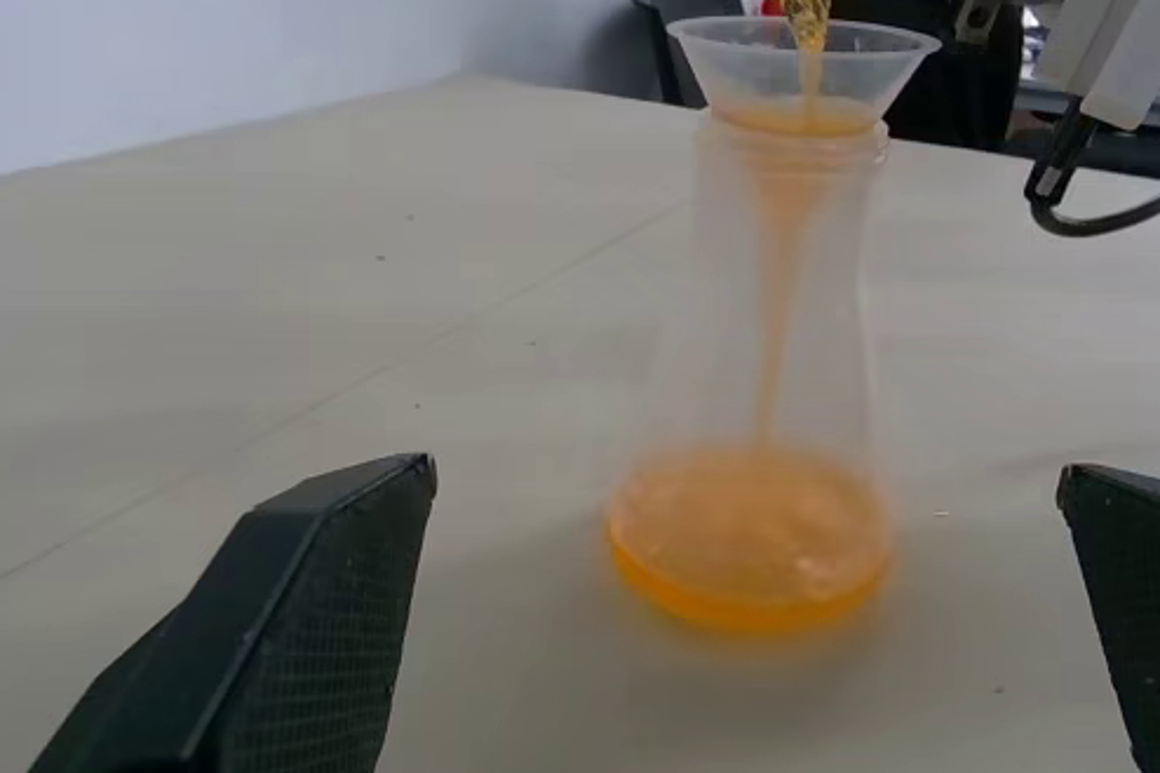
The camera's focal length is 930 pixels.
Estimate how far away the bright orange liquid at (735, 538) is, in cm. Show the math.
Real size ≈ 8.1 cm
Endpoints: (609, 538), (886, 538)
Size in the image = 886 − 609 = 277 px
Depth = focal length × real size ÷ size in the image = 930 × 8.1 ÷ 277 = 27.2 cm
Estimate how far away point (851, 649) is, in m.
0.24
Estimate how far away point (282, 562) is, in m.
0.07
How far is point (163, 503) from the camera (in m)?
0.28
